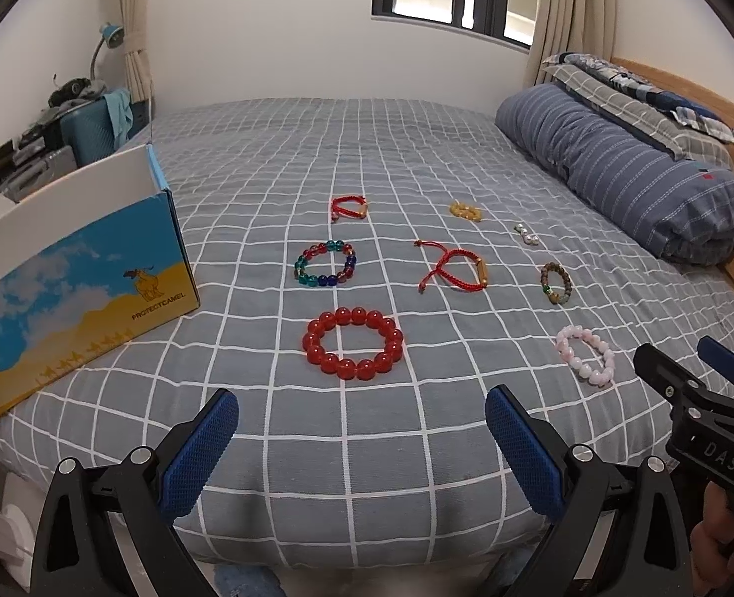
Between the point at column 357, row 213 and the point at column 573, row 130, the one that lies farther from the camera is the point at column 573, row 130.
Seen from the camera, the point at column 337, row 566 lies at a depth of 13 cm.
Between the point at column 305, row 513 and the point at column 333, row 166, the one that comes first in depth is the point at column 305, row 513.
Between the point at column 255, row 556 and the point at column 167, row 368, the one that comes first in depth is the point at column 255, row 556.
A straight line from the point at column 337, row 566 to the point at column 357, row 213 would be 36 cm long.
